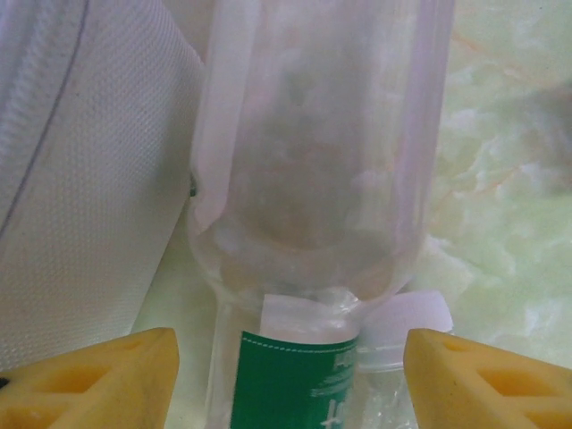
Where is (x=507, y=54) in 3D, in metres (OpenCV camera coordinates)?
(0.085, -0.062, 0.134)

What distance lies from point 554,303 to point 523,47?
3.82 inches

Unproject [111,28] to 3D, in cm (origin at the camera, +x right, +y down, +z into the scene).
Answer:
(-3.3, -3.5, 6.5)

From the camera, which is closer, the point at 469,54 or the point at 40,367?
the point at 40,367

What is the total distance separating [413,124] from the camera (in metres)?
0.134

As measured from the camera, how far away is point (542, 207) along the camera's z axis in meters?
0.129

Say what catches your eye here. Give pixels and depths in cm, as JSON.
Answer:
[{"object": "green label", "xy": [295, 393], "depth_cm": 8.5}]

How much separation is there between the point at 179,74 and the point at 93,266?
0.058 meters

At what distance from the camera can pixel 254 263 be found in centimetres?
13.3

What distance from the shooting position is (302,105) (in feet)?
0.447

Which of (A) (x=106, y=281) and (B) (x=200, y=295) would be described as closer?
(A) (x=106, y=281)

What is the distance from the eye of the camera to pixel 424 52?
0.445 feet

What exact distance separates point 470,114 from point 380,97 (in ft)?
0.114

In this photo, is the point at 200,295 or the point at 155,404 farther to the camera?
the point at 200,295

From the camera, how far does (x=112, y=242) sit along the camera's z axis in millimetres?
88

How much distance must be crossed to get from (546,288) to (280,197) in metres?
0.103

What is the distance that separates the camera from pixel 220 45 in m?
0.140

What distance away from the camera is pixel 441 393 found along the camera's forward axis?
2.83 inches
